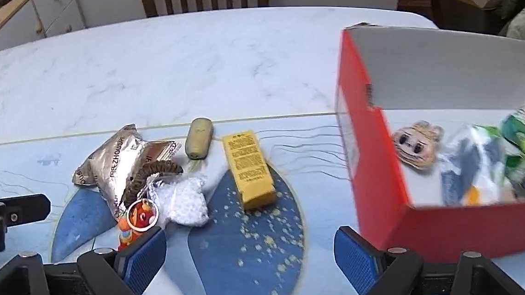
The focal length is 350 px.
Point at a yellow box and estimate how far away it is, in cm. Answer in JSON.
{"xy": [250, 168], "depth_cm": 30.5}
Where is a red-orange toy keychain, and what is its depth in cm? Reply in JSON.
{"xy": [139, 216], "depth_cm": 28.0}
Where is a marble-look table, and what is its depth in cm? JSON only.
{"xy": [162, 64], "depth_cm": 48.6}
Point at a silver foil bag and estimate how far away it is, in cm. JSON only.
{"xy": [111, 161], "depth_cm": 32.1}
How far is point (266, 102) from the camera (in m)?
0.411
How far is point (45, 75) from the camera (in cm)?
50.8
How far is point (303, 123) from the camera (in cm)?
38.3
